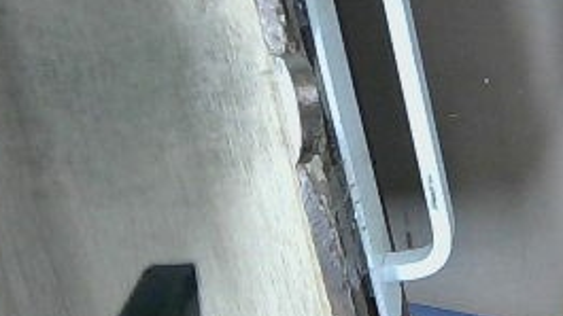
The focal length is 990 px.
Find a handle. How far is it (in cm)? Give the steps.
Position in the image: (394, 266)
Opposite edges: (321, 71), (419, 50)
Span in pixels = √((419 - 321)² + (71 - 50)²) = 100 px
True span ≈ 3.6 cm
Depth = focal length × true span / span in pixels = 990 × 3.6 / 100 = 35.6 cm
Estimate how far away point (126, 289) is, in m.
0.428
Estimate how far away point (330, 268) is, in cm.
34.2
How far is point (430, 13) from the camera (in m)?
0.507
